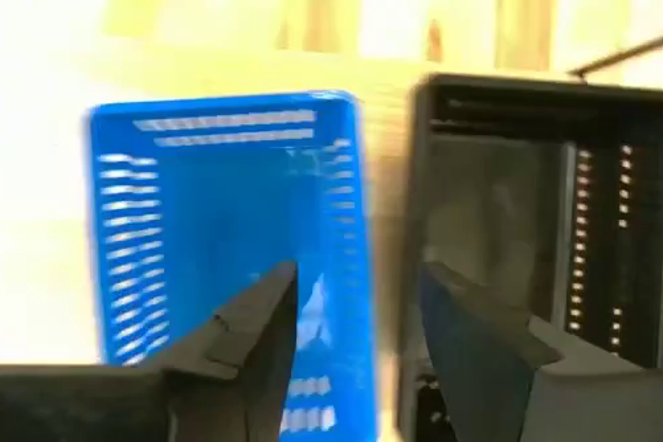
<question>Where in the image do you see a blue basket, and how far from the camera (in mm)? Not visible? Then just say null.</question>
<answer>(230,224), 236mm</answer>
